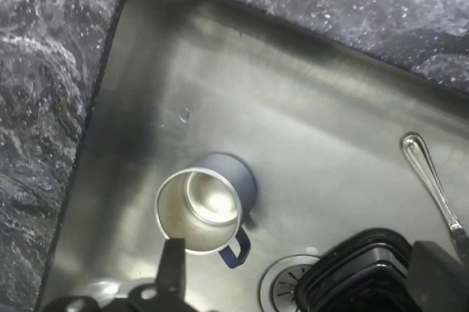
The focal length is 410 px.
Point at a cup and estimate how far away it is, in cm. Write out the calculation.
Position in the image: (208, 193)
Opposite edges: (199, 254), (210, 154)
Span in pixels = sqrt((210 - 199)^2 + (254 - 154)^2) = 101 px
Physical span: about 11.5 cm
Depth = focal length * physical span / span in pixels = 410 * 11.5 / 101 = 46.7 cm
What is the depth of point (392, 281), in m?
0.430
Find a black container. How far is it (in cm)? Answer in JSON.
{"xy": [360, 308], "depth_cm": 44.3}
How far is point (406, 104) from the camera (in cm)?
41.4
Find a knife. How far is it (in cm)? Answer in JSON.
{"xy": [412, 145], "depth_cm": 42.1}
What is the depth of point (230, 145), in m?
0.476
